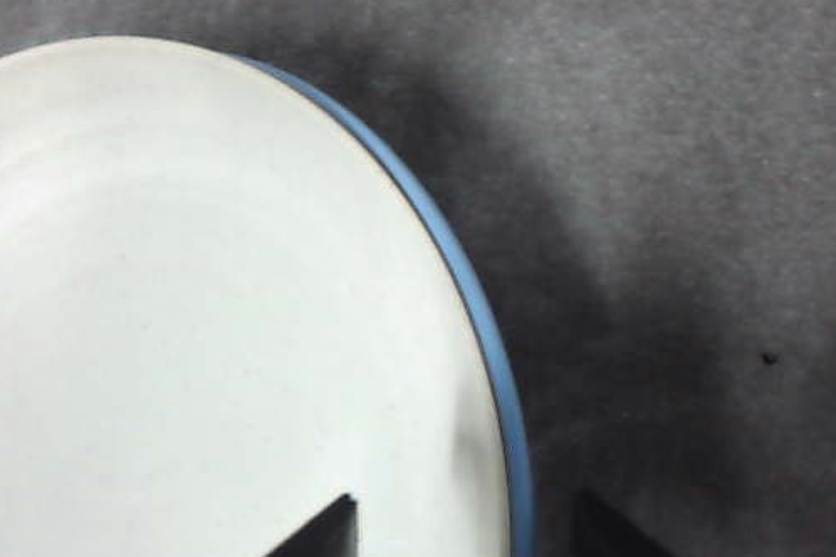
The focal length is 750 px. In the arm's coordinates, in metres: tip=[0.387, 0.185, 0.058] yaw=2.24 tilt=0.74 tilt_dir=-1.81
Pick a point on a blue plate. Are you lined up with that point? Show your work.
Blue plate: pixel (504, 405)
Where the gripper would land if lowered straight down: (478, 517)
Error right in the picture: about 0.007 m
Error up in the picture: about 0.017 m
Picture right, in the arm's axes = (cos(yaw), sin(yaw)) = (cos(2.24), sin(2.24)) = (-0.620, 0.784)
Picture up, in the arm's axes = (-sin(yaw), cos(yaw)) = (-0.784, -0.620)
Move = error right * picture right + error up * picture up = 0.007 * (-0.620, 0.784) + 0.017 * (-0.784, -0.620) = (-0.018, -0.005) m
New position = tip + move = (0.387, 0.185) + (-0.018, -0.005) = (0.369, 0.180) m
Distance to move = sqrt((-0.018)^2 + (-0.005)^2) = 0.019 m
Lined up (within 0.02 m)? 0.019 < 0.02, so yes
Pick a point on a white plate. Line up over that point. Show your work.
White plate: pixel (165, 321)
Where the gripper would land if lowered straight down: (478, 517)
Error right in the picture: about -0.085 m
Error up in the picture: about 0.041 m
Picture right, in the arm's axes = (cos(yaw), sin(yaw)) = (cos(2.24), sin(2.24)) = (-0.620, 0.784)
Picture up, in the arm's axes = (-sin(yaw), cos(yaw)) = (-0.784, -0.620)
Move = error right * picture right + error up * picture up = -0.085 * (-0.620, 0.784) + 0.041 * (-0.784, -0.620) = (0.021, -0.092) m
New position = tip + move = (0.387, 0.185) + (0.021, -0.092) = (0.408, 0.093) m
Distance to move = sqrt(0.021^2 + (-0.092)^2) = 0.094 m
Lined up to begin with (within 0.02 m)? 0.094 >= 0.02, so no
